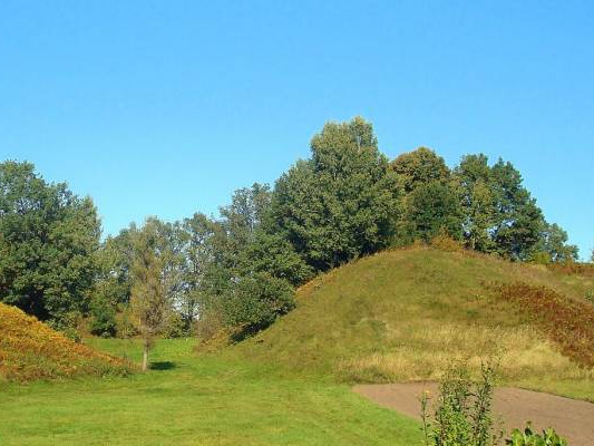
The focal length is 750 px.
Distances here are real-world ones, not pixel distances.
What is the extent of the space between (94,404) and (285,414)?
6.05 m

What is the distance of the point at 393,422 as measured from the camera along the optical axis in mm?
21011

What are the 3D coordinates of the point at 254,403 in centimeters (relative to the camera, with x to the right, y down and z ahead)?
(-138, 582, 2432)

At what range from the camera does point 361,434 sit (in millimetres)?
18958

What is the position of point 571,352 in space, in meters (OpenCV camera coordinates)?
(12.30, 5.89, 35.90)

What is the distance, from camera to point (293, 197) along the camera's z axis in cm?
6287

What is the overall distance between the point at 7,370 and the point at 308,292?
26.4 meters

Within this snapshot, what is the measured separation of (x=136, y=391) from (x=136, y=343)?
89.7 ft

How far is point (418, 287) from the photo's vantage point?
45.8m

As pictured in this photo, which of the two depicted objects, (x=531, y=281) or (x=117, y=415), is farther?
(x=531, y=281)

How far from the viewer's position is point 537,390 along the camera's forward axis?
1159 inches

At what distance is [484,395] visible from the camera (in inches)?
420

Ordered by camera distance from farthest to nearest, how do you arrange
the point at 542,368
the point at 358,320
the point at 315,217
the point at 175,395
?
the point at 315,217, the point at 358,320, the point at 542,368, the point at 175,395

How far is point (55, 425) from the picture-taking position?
61.0 ft

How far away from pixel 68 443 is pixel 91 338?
4398 centimetres

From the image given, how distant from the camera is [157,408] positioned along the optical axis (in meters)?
22.1

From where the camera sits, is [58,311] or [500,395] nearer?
[500,395]

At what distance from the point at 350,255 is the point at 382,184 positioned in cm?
637

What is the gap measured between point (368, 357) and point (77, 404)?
17.0 m

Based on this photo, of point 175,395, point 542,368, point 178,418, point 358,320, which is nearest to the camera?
point 178,418

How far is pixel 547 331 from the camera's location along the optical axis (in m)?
38.1

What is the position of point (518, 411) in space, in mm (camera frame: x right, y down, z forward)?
(6583, 5669, 23563)

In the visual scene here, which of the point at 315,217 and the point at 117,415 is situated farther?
the point at 315,217
